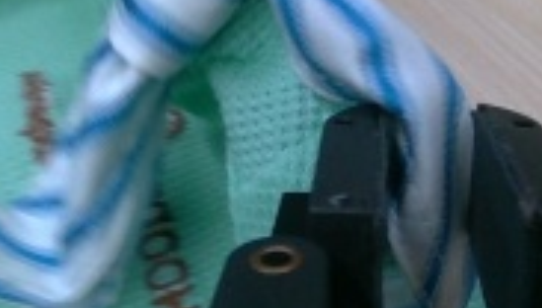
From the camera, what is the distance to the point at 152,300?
14.0 cm

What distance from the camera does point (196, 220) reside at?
0.154 metres

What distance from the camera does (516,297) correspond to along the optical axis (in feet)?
0.236

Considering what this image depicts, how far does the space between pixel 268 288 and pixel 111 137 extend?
49 mm

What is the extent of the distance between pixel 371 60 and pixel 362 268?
3.1 centimetres

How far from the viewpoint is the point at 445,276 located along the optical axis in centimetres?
9.5

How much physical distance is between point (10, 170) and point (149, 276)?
0.174 ft

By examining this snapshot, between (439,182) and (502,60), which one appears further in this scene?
(502,60)

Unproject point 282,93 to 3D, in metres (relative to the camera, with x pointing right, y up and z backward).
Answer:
(0.002, 0.010, -0.101)

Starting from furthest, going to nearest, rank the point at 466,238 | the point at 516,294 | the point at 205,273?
the point at 205,273 → the point at 466,238 → the point at 516,294

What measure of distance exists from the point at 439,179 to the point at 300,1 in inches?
1.27

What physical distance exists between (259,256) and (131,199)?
4.9 cm

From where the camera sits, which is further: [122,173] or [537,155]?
[122,173]

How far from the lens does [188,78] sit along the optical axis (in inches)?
4.46

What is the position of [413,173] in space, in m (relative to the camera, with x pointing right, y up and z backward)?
(0.020, -0.003, -0.091)

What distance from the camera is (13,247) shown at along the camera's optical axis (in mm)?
109

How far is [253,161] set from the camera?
10.3cm

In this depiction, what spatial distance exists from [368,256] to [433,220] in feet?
0.082

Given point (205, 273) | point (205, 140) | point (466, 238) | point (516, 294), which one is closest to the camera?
point (516, 294)

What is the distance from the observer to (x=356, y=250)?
71mm

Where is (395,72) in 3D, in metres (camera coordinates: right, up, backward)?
(0.017, 0.011, -0.088)

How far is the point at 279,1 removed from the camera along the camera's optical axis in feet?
0.297
